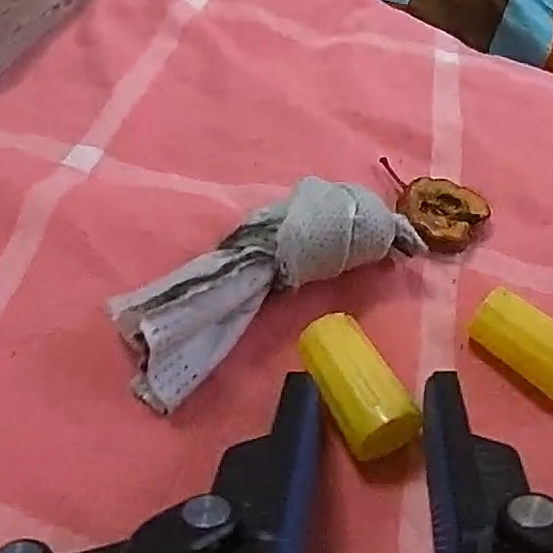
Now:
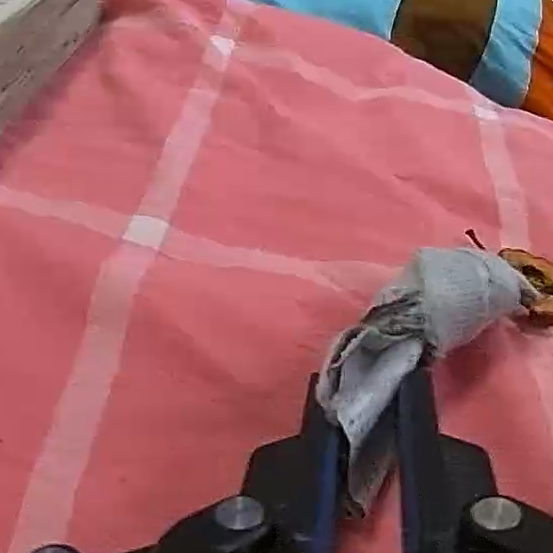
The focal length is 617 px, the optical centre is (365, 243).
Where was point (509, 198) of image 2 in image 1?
[446, 132]
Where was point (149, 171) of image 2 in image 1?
[98, 109]
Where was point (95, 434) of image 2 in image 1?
[1, 318]
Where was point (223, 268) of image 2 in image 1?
[140, 188]
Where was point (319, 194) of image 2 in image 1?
[247, 126]
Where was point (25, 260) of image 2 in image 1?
out of view
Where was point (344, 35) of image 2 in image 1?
out of view
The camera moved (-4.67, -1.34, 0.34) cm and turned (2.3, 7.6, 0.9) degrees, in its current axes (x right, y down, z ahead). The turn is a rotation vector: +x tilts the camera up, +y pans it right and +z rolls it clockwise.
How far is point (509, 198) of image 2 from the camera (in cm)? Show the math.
Same point in image 1: (446, 132)
Lens distortion: small
Without the rotation = (446, 132) rotated by (-2.3, -7.6, -0.9) degrees = (362, 158)
Disparity in x = 362 − 509 = -147 px
Pixels from centre = 362 − 365 = -3 px
Depth = (focal length × move right − pixels from centre × move ahead) / disparity = (617 × (-4.67) − (-3) × 0.34) / (-147) = (-2881.39 − (-1.02)) / (-147) = -2880.37 / (-147) = 19.6 cm
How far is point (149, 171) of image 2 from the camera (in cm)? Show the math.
Same point in image 1: (98, 109)
Lens distortion: too large to triangulate
Depth ≈ 16.1 cm
